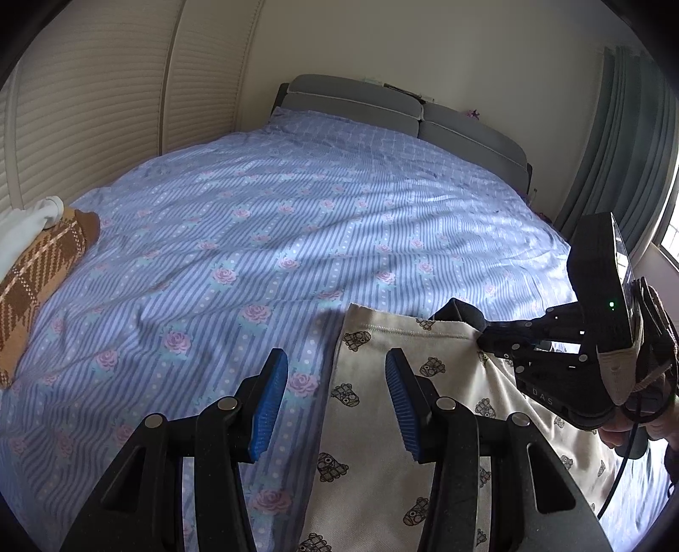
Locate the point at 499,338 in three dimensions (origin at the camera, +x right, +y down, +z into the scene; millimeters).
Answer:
(139, 43, 189)

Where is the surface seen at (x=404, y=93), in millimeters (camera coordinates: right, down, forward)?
(456, -1303, 1344)

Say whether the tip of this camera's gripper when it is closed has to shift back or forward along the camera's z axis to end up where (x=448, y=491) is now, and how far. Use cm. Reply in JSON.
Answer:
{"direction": "back", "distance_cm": 8.9}

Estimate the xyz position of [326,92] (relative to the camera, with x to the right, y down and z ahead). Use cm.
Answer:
(-6.3, -125.6, 132.6)

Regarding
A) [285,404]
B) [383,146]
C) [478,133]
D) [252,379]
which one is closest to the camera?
[252,379]

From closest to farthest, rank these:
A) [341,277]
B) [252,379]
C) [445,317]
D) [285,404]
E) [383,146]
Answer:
[252,379] < [285,404] < [445,317] < [341,277] < [383,146]

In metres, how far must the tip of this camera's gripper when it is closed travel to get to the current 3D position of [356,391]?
0.059

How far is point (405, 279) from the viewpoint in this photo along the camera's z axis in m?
0.281

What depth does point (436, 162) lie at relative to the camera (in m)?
1.061

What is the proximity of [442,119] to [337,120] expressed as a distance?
0.763 m

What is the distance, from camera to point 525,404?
176 millimetres

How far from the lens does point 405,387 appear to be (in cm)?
8.9

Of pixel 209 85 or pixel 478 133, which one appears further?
pixel 478 133

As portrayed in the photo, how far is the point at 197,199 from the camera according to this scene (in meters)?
0.342

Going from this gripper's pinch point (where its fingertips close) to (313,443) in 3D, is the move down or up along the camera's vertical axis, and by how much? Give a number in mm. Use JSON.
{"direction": "down", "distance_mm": 65}

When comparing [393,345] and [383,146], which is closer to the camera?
[393,345]

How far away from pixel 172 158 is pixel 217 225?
1.390 ft

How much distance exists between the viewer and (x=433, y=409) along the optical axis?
0.243ft

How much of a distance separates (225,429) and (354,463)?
10.2 cm

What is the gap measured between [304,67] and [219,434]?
7.058 ft

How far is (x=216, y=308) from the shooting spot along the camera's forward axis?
20.6cm

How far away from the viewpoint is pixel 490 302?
0.296 metres

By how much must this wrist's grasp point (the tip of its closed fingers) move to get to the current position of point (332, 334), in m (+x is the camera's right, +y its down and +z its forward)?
(-0.002, 0.002, 0.080)

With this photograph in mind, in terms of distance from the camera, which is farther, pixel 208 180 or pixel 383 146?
pixel 383 146

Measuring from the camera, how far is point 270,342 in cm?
19.5

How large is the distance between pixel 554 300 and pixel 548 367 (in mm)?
332

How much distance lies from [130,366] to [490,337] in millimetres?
293
